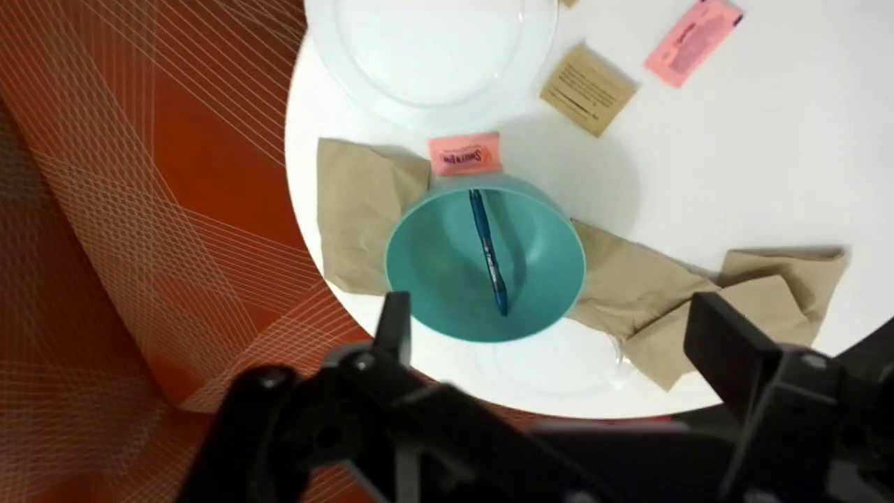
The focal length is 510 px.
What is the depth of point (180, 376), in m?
1.12
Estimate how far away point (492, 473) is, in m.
0.08
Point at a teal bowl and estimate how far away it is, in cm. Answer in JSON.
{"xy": [436, 267], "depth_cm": 50.4}
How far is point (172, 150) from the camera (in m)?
0.79
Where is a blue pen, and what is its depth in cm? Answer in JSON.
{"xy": [476, 200], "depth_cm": 45.3}
